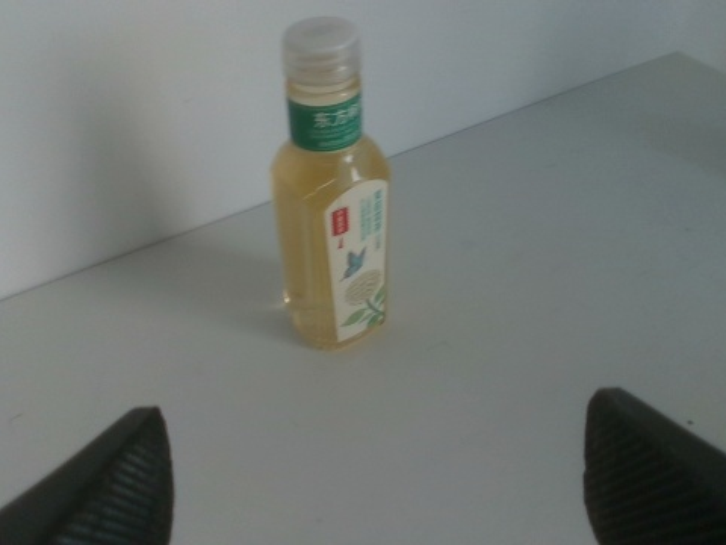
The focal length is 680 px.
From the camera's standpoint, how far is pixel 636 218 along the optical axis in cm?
55.4

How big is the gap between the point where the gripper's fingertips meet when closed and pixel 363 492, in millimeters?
280

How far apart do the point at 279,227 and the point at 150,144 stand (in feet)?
0.52

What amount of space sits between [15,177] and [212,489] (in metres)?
0.25

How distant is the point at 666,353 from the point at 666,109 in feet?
1.08

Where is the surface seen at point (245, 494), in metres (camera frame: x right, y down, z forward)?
(-0.066, 0.125, 0.386)

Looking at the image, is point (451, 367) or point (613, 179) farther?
point (613, 179)

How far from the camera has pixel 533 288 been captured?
50.2 cm

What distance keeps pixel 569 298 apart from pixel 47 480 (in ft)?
1.45

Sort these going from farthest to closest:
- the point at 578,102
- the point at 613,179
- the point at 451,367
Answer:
the point at 578,102 → the point at 613,179 → the point at 451,367

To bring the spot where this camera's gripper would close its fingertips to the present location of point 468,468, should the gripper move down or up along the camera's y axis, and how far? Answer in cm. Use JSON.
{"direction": "down", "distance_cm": 8.1}

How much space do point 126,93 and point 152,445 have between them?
1.363 ft

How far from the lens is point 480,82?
24.97 inches

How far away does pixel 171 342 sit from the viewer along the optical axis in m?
0.48

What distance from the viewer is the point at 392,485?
0.39m

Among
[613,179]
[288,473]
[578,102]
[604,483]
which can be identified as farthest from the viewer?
[578,102]

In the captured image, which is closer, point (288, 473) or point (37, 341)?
point (288, 473)

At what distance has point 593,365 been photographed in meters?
0.45

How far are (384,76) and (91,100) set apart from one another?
9.25 inches

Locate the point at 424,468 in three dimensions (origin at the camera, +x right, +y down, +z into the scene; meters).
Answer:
(0.035, 0.113, 0.395)

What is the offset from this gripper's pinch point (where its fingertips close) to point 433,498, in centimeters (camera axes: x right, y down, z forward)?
(3.5, 9.4, 26.0)

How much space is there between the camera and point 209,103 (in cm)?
51.1

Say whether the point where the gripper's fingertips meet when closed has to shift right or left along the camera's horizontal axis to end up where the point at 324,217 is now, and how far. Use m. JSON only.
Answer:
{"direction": "left", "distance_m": 0.025}

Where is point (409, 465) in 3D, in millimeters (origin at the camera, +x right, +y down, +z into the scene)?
(27, 111, 396)

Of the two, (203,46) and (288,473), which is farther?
(203,46)

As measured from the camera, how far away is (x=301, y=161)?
37.1 centimetres

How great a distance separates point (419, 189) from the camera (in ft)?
1.98
